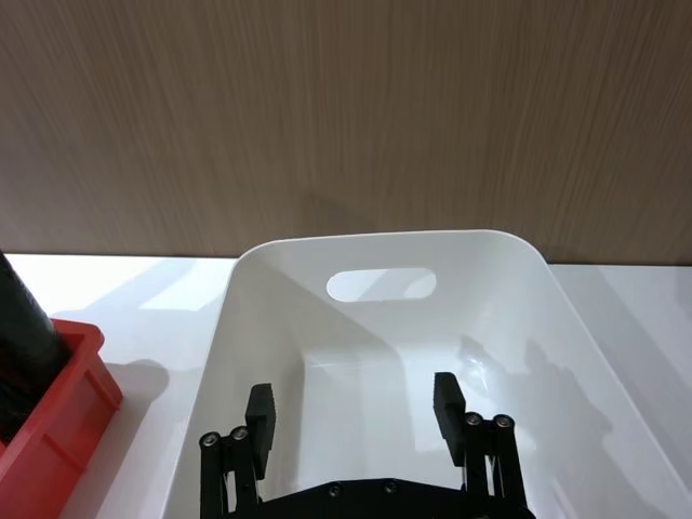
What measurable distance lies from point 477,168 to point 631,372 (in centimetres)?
20.1

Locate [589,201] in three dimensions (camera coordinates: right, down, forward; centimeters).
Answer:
(21.7, -5.2, 37.3)

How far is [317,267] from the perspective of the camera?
30.2cm

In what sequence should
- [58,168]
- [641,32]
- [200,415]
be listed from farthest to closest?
[58,168], [641,32], [200,415]

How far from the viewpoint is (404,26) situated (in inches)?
11.72

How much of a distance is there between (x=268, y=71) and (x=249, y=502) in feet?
0.992

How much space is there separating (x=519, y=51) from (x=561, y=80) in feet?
0.131

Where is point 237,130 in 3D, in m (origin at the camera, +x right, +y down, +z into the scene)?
(-0.092, -0.111, 0.364)

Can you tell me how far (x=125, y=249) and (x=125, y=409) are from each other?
0.205m

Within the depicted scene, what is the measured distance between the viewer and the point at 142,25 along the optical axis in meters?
0.316

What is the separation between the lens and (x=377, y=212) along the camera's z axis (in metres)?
0.405

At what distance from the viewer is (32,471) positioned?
243 mm

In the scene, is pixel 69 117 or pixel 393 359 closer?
pixel 393 359

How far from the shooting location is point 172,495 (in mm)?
156

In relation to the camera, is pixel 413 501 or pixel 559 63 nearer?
pixel 413 501

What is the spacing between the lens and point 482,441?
136 mm

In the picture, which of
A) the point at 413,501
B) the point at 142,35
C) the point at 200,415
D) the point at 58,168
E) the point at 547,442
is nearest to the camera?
the point at 413,501

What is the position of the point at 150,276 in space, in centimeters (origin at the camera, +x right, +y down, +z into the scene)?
(-20.3, 1.7, 44.6)

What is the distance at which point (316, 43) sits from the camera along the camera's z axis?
312 millimetres

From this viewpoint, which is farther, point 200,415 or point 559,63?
point 559,63

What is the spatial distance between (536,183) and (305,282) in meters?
0.219

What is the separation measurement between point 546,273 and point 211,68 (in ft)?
0.938

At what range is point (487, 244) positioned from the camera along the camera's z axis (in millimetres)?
288
